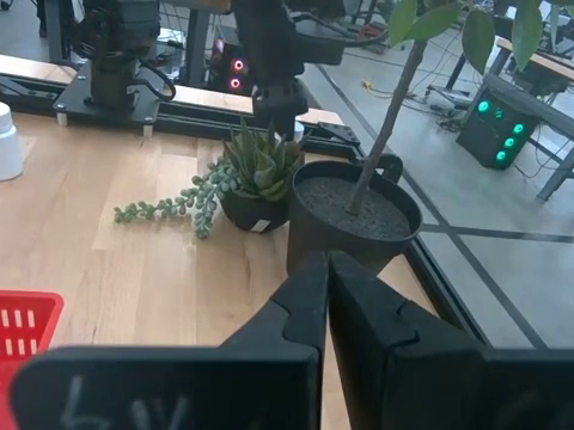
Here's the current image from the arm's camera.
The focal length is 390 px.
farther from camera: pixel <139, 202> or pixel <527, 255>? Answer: Pixel <527, 255>
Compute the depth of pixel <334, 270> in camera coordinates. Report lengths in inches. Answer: 3.7 inches
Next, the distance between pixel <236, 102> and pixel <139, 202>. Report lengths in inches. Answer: 13.5 inches
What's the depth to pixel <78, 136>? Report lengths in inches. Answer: 19.5 inches
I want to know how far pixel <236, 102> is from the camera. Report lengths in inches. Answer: 27.5 inches
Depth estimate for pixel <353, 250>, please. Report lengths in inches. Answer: 12.3 inches
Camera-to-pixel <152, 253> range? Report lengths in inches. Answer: 14.4 inches
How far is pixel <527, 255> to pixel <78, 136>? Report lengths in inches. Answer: 98.3 inches
